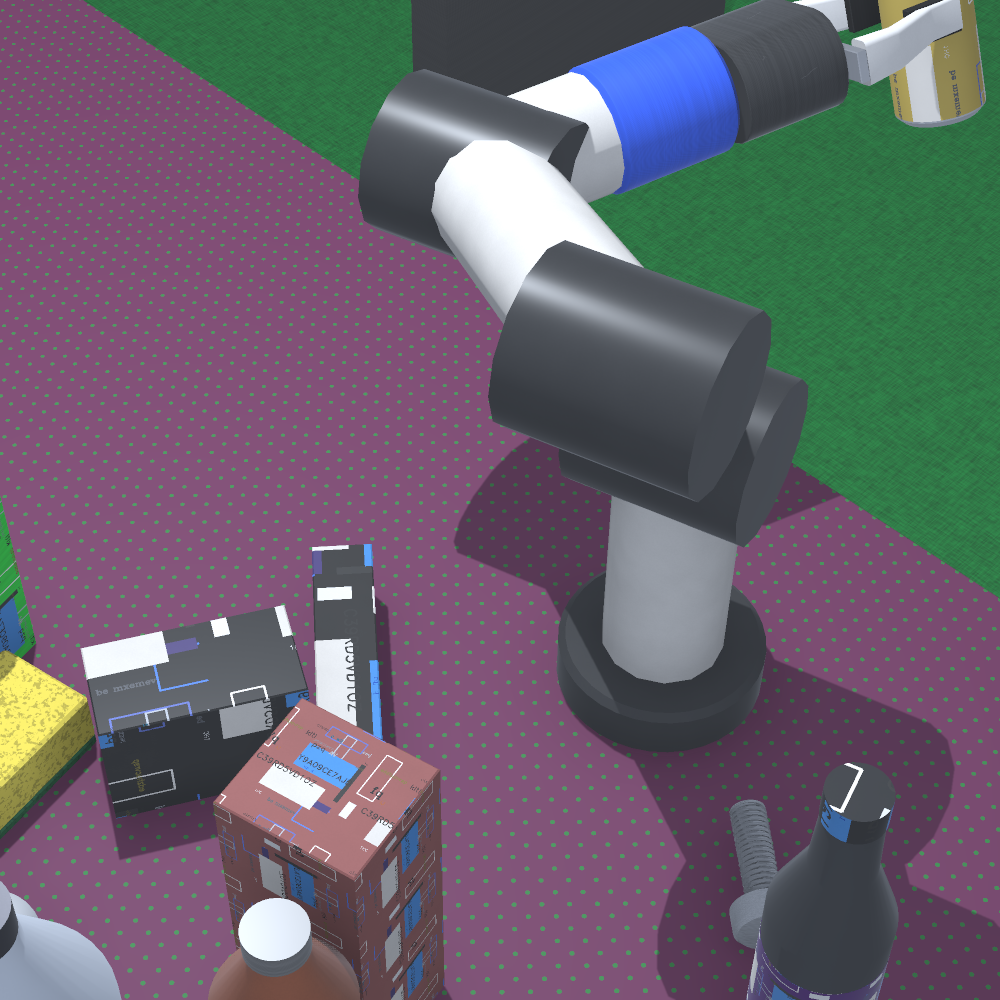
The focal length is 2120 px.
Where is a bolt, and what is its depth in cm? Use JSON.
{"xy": [751, 868], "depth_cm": 110.3}
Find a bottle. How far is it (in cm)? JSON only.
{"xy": [832, 900], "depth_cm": 92.0}
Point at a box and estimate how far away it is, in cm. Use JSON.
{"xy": [190, 705], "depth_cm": 110.6}
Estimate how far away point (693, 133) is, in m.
1.14
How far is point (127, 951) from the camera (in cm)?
109.5
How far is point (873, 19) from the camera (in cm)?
123.8
